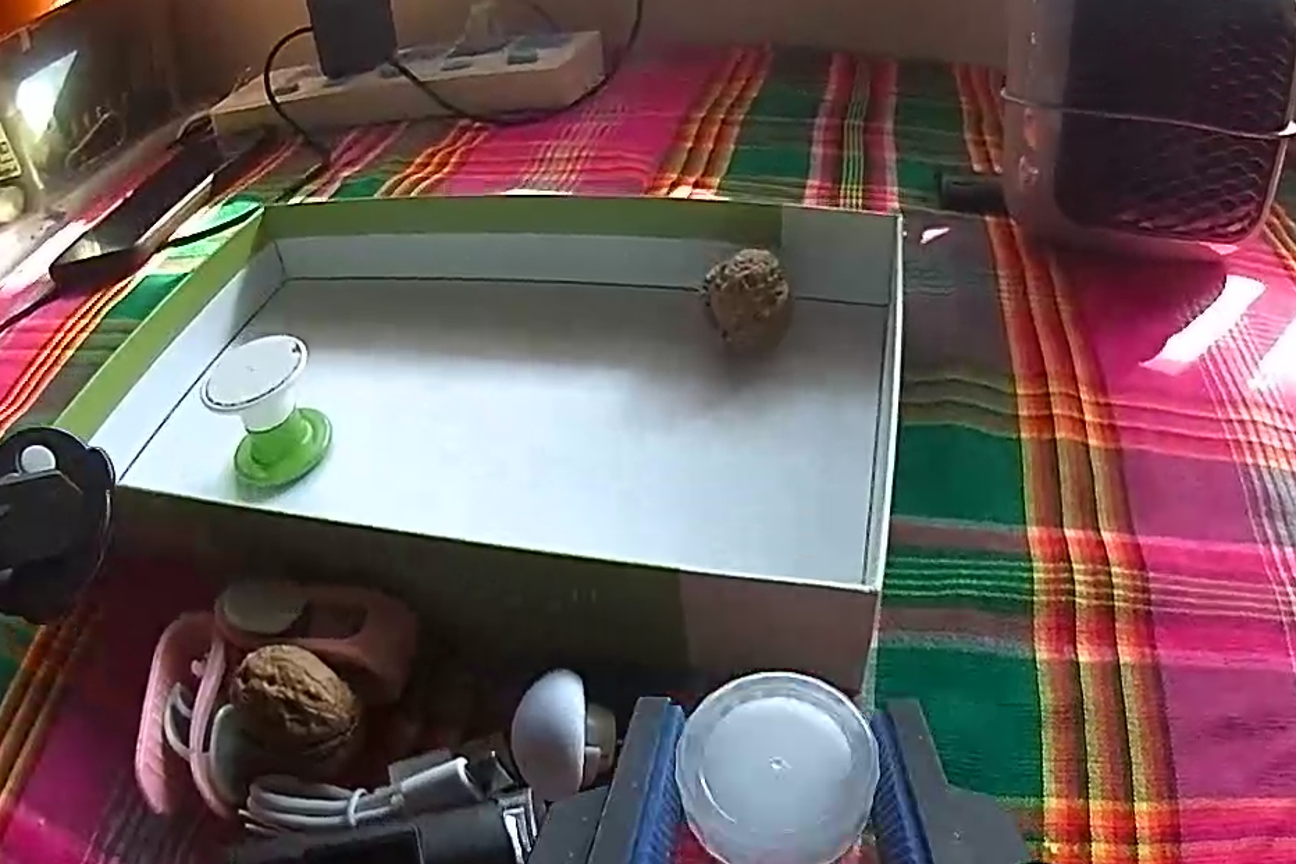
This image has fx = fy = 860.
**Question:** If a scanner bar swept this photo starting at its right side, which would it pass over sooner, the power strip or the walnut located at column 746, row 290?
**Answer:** the walnut

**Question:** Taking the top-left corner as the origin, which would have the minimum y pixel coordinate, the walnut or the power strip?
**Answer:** the power strip

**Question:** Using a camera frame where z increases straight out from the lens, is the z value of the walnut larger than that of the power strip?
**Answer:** no

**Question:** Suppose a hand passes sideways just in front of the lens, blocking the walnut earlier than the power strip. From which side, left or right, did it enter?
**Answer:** right

